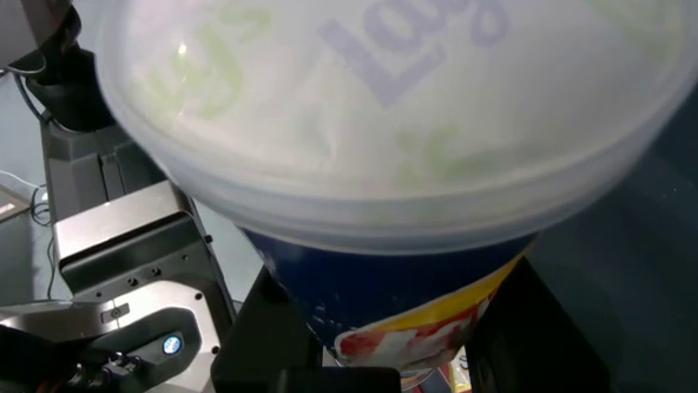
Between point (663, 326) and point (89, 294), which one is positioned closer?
point (663, 326)

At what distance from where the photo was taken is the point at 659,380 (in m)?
0.179

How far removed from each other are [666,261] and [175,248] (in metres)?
0.425

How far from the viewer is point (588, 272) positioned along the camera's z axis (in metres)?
0.208

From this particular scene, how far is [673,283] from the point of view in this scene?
0.655 ft

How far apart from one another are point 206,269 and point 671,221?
395 mm

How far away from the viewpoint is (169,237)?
0.420 metres

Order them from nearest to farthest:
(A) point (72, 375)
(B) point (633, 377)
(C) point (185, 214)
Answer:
(B) point (633, 377), (A) point (72, 375), (C) point (185, 214)

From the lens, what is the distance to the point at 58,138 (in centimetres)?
46.5

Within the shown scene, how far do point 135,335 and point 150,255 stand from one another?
0.300 feet

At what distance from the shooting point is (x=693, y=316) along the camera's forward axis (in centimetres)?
19.0

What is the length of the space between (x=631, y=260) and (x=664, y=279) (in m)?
0.017

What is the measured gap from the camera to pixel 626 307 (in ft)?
0.646

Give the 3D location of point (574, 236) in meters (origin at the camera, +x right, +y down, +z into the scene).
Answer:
(0.130, 0.023, 0.220)

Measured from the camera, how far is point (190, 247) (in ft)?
1.403

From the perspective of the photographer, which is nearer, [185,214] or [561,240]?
[561,240]

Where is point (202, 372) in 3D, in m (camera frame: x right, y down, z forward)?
(-0.134, 0.161, 0.351)

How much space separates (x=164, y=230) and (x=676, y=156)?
444mm

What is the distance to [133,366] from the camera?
34.8 cm

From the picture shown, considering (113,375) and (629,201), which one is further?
(113,375)

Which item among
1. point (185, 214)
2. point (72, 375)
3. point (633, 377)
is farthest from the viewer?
point (185, 214)

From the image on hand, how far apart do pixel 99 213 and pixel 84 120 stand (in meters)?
0.121

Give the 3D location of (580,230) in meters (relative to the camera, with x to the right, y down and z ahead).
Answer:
(0.134, 0.020, 0.221)
